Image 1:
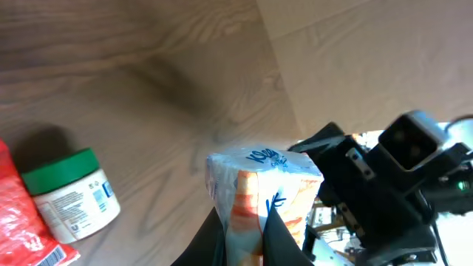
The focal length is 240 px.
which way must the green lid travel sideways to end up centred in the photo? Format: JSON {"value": "right"}
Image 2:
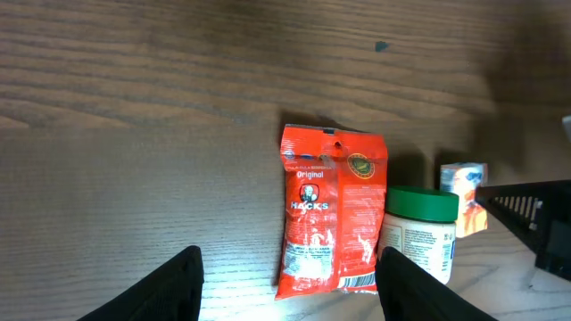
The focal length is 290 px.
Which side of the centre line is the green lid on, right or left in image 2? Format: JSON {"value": "right"}
